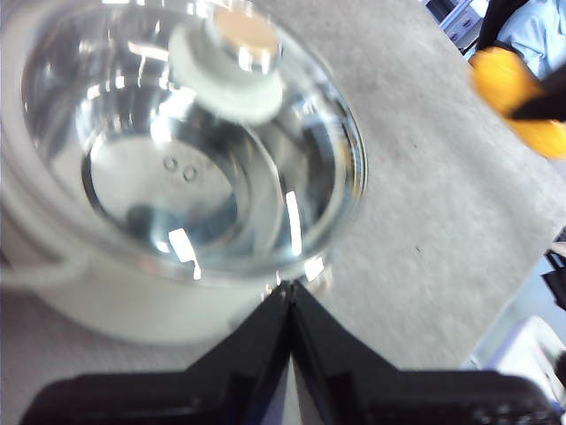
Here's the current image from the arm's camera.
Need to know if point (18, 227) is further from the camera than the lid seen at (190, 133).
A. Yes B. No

B. No

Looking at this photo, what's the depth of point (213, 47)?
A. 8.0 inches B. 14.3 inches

A. 8.0 inches

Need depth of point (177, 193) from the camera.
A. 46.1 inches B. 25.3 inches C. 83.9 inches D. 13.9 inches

D. 13.9 inches

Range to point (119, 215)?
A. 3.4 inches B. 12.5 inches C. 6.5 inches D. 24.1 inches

B. 12.5 inches

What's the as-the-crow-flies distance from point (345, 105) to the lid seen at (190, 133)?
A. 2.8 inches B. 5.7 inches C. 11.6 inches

B. 5.7 inches

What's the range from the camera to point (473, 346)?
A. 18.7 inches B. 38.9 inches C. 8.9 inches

A. 18.7 inches

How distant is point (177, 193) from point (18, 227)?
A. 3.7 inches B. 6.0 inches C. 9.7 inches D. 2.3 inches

B. 6.0 inches

